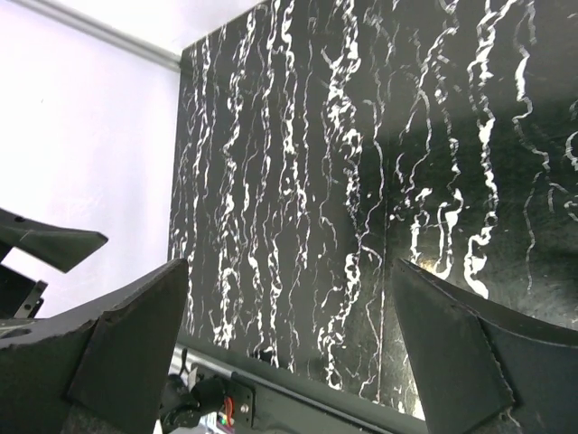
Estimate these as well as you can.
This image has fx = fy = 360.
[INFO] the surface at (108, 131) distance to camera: 834 millimetres
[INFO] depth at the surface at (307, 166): 599 millimetres
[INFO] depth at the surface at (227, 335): 706 millimetres
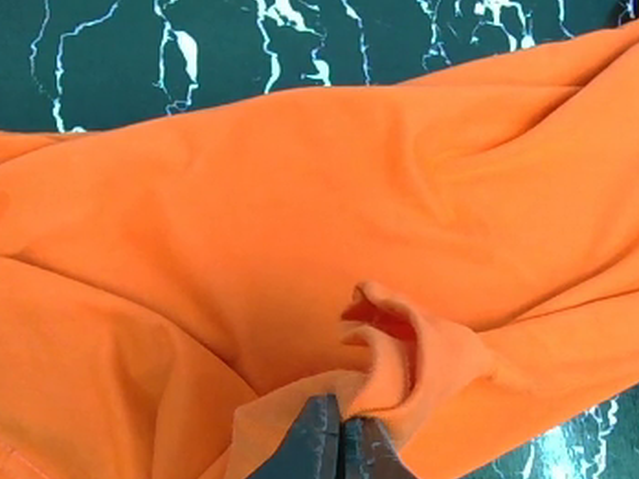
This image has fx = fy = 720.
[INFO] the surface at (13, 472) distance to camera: 298 millimetres
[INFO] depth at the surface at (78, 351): 314 millimetres
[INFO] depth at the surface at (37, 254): 324 millimetres
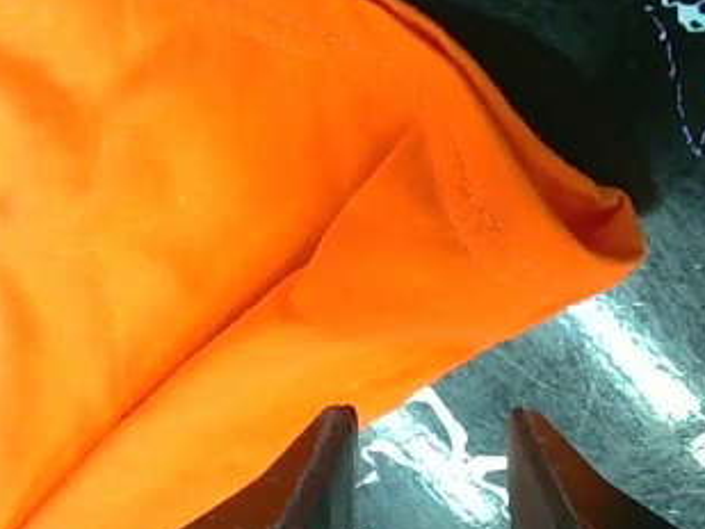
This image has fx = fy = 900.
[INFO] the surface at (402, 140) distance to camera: 188 millimetres
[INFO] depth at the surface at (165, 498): 253 millimetres
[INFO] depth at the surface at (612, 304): 193 millimetres
